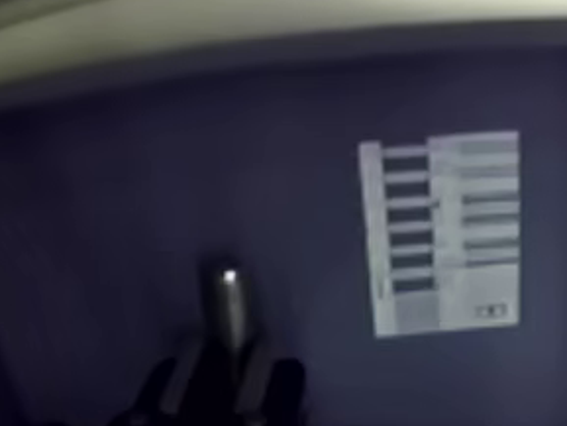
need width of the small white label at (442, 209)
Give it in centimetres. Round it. approximately 4 centimeters
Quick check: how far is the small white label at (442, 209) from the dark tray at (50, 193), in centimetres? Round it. approximately 9 centimeters
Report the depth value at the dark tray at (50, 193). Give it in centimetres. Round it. approximately 17 centimeters
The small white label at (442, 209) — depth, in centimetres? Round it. approximately 17 centimeters
